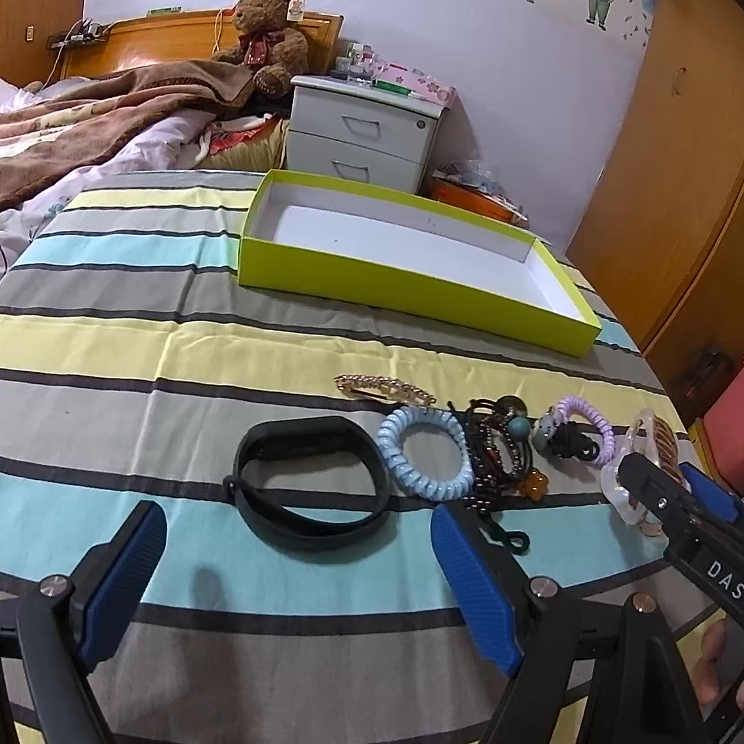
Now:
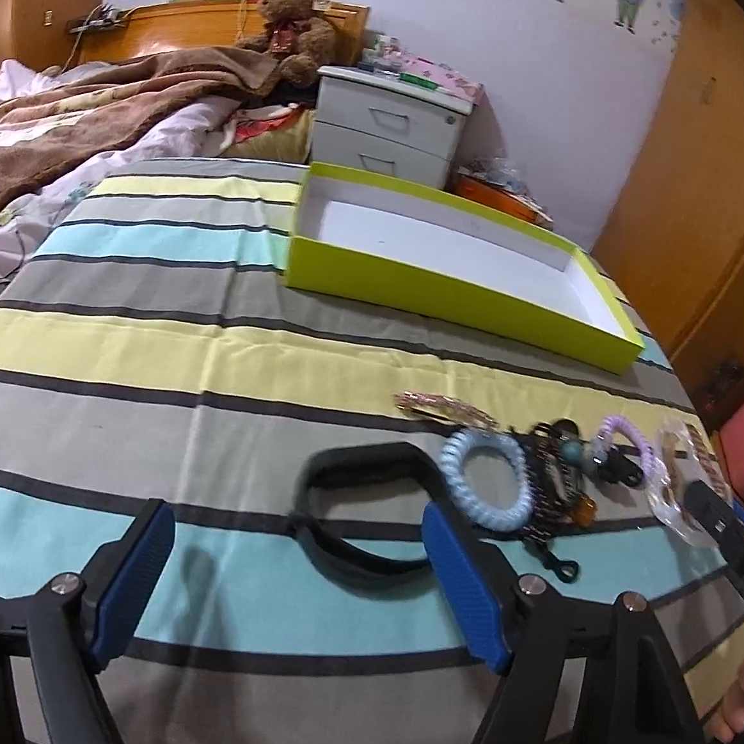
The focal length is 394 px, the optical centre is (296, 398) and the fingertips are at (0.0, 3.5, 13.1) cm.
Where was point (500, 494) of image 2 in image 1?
[440, 467]
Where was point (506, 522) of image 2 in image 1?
[443, 492]
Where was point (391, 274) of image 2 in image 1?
[336, 268]
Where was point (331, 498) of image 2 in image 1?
[269, 469]
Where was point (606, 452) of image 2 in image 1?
[556, 427]
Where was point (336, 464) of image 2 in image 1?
[269, 436]
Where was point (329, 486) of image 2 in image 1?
[266, 458]
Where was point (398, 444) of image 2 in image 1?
[331, 418]
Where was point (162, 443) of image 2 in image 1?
[119, 424]
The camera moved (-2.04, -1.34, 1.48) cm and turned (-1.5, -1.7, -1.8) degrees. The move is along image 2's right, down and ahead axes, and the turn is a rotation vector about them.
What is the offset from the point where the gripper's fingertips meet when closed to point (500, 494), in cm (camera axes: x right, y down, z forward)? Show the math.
Same point in image 1: (440, 467)
Lens distortion: too large to triangulate
Depth by eye ≈ 15.8 cm
Right of the camera ≈ 9.3 cm
Down from the camera ≈ 4.4 cm
From the fingertips = (right, down, depth) - fingertips = (9.3, 4.4, 15.8) - (0.0, 3.5, 13.1) = (9.3, 0.9, 2.7) cm
Is that point where the fingertips would close? no
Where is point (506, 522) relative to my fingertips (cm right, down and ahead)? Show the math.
Same point in image 1: (443, 492)
Lens distortion: too large to triangulate
Depth by eye ≈ 14.2 cm
Right of the camera ≈ 8.8 cm
Down from the camera ≈ 5.2 cm
From the fingertips = (right, down, depth) - fingertips = (8.8, 5.2, 14.2) - (0.0, 3.5, 13.1) = (8.8, 1.7, 1.1) cm
Is that point where the fingertips would close? no
